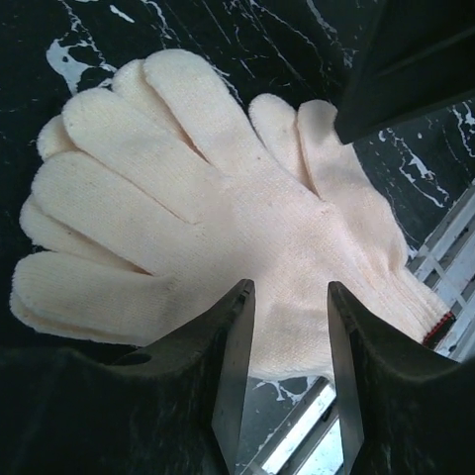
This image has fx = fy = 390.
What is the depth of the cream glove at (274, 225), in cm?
18.1
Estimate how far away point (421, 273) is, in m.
0.249
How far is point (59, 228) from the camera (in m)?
0.155
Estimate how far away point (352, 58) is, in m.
0.235
